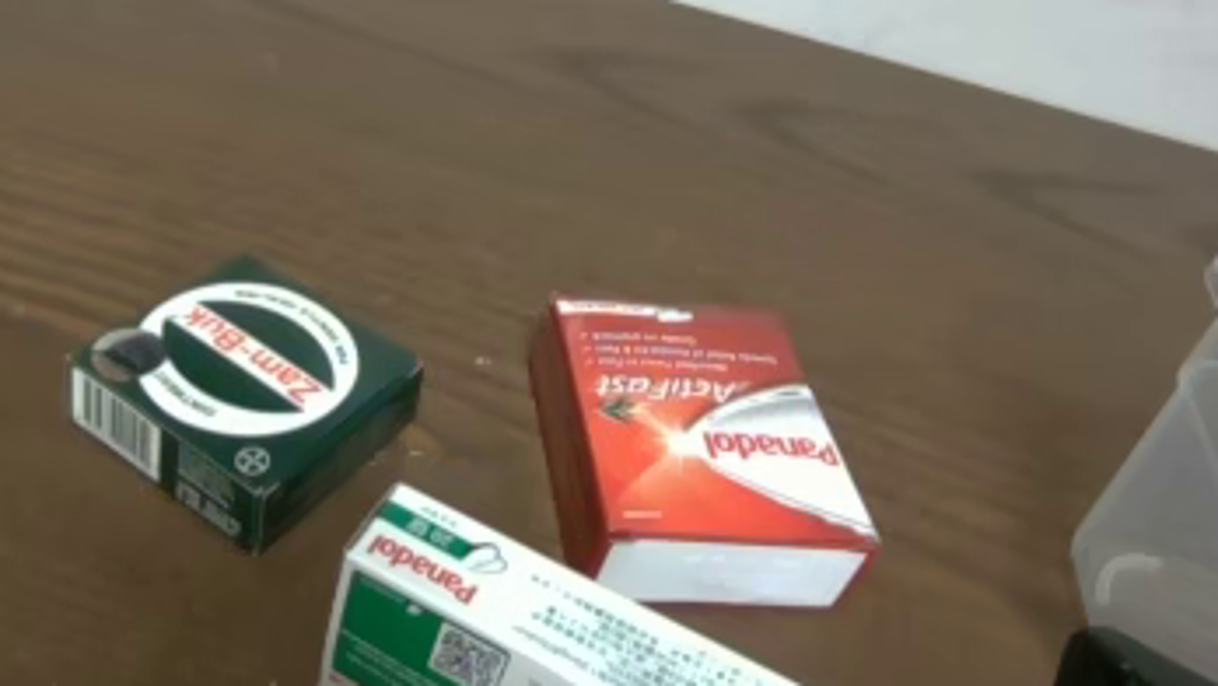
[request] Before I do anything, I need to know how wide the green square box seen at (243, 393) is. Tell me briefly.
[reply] About 6.6 centimetres.
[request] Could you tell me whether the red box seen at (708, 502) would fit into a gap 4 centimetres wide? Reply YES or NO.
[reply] NO
